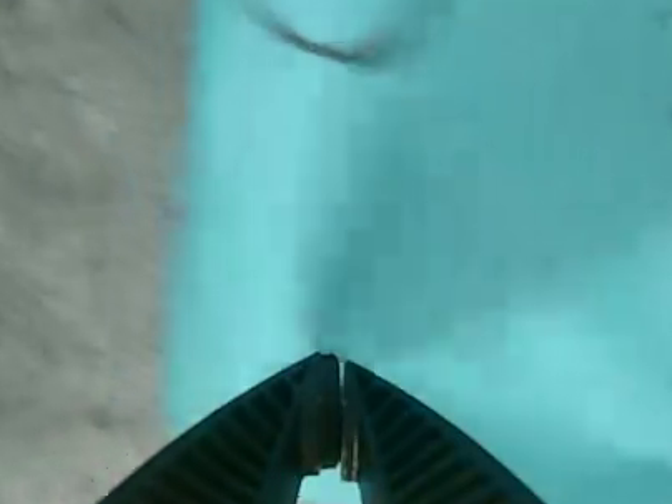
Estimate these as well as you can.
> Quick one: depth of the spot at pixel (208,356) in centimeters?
17.2
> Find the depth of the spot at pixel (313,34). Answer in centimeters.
13.0
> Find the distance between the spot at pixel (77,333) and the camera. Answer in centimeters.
17.1
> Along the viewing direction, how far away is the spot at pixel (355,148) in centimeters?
13.4
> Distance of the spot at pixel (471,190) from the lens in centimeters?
13.6
